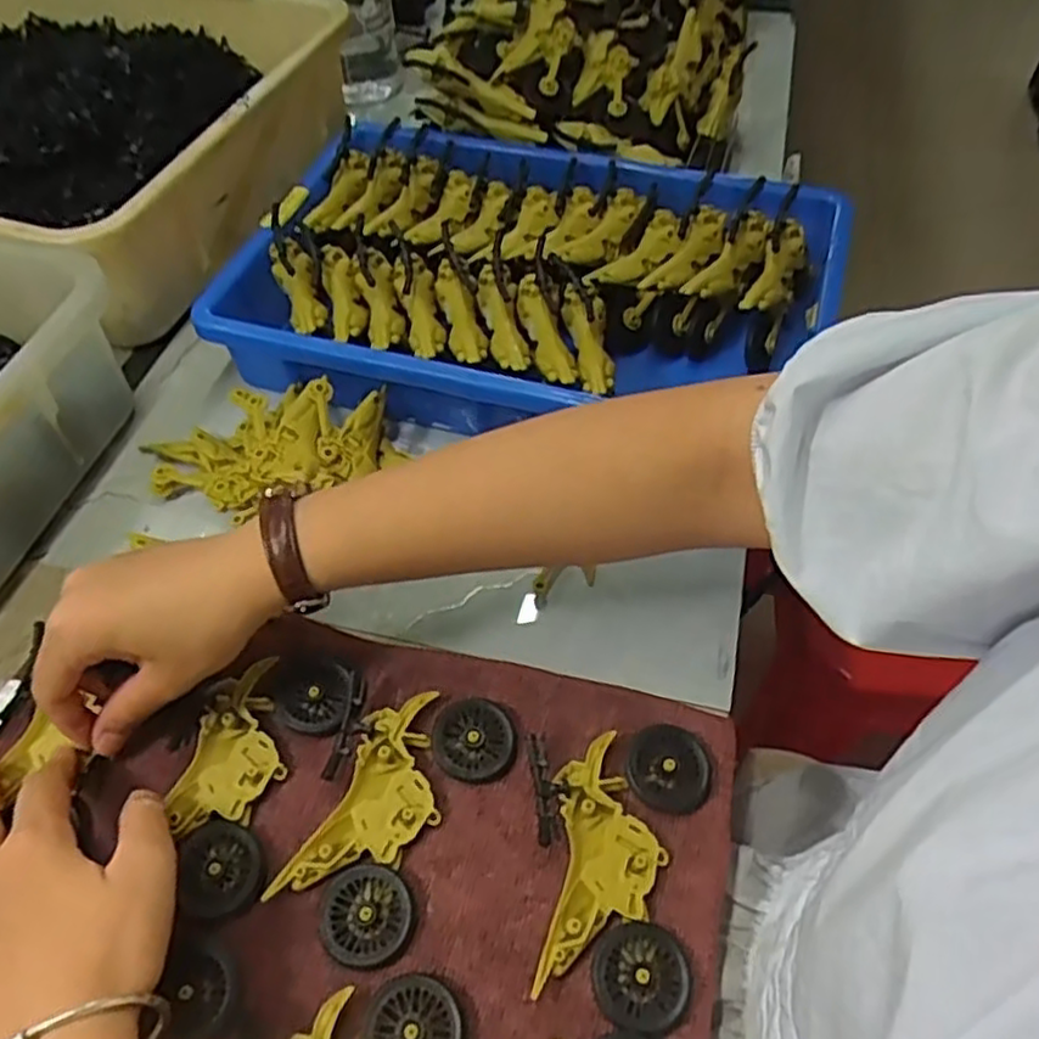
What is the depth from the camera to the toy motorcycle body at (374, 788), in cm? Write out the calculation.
Edges: (438, 692), (262, 901)
True size across the line of sight ≈ 12.0 cm
Apparent size = √((438 - 262)² + (901 - 692)²) = 273 px
Focal length ≈ 810 px
Distance from the camera = focal length × true size / apparent size = 810 × 12.0 / 273 = 35.6 cm
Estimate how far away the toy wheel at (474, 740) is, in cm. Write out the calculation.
Edges: (474, 696), (474, 784)
True size across the line of sight ≈ 4.0 cm
Apparent size = 784 - 696 = 88 px
Distance from the camera = focal length × true size / apparent size = 810 × 4.0 / 88 = 36.8 cm
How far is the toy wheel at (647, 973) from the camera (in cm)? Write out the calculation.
Edges: (648, 922), (648, 1038)
True size across the line of sight ≈ 4.5 cm
Apparent size = 1038 - 922 = 116 px
Distance from the camera = focal length × true size / apparent size = 810 × 4.5 / 116 = 31.4 cm
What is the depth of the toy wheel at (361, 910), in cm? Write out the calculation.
Edges: (367, 863), (367, 970)
True size across the line of sight ≈ 4.3 cm
Apparent size = 970 - 863 = 107 px
Distance from the camera = focal length × true size / apparent size = 810 × 4.3 / 107 = 32.6 cm
